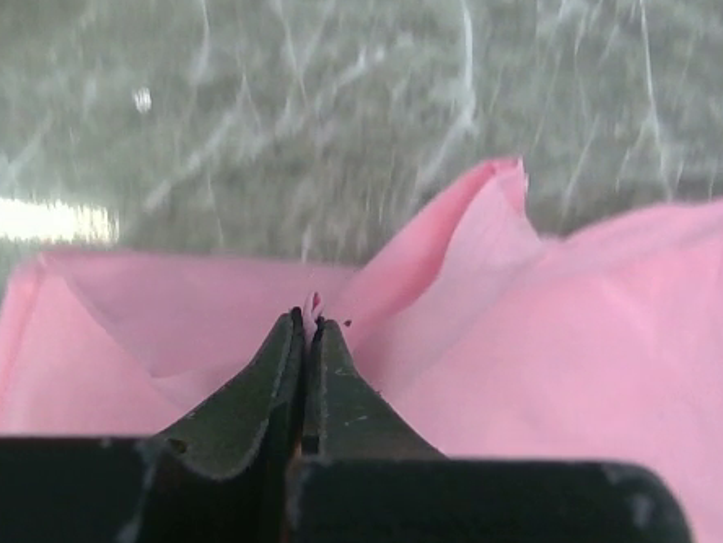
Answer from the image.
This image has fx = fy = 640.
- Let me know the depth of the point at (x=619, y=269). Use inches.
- That's 12.7 in.
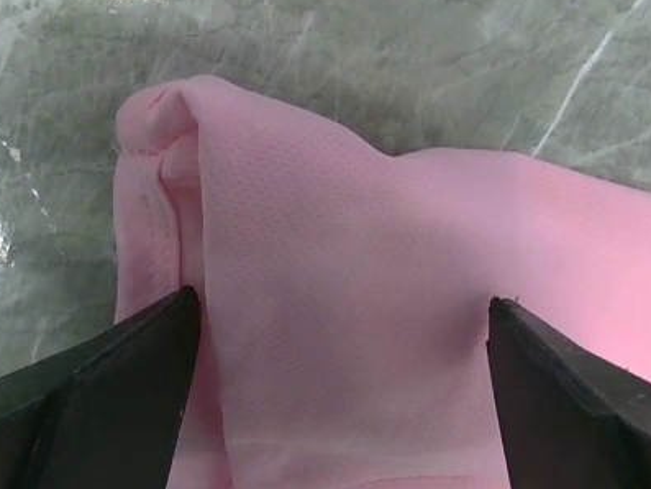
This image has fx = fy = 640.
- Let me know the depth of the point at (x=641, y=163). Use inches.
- That's 7.2 in.
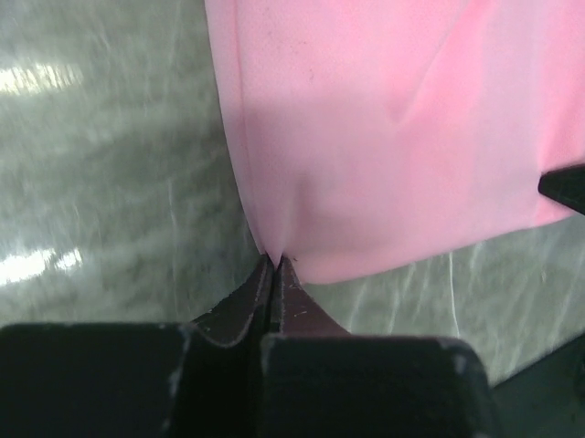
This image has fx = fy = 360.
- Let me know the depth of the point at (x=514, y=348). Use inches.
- That's 10.3 in.
